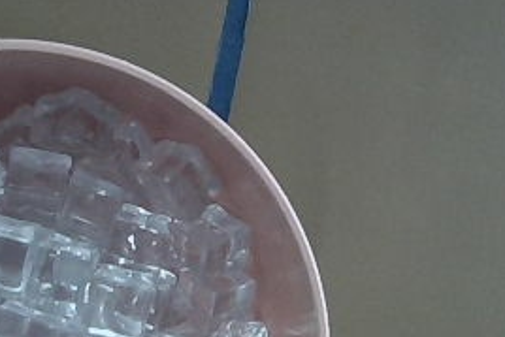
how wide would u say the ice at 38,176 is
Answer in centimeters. about 2.1 cm
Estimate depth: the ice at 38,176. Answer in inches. about 12.7 in
